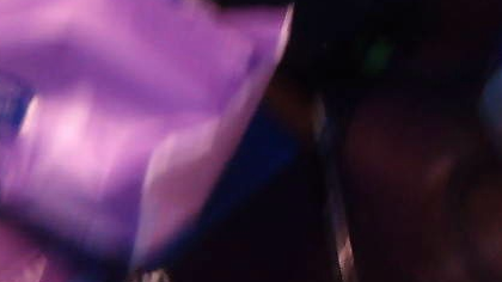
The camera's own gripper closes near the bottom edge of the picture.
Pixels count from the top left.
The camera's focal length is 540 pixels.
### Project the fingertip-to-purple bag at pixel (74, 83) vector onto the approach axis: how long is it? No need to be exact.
0.09 metres.

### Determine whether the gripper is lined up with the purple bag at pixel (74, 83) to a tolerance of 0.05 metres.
Yes.

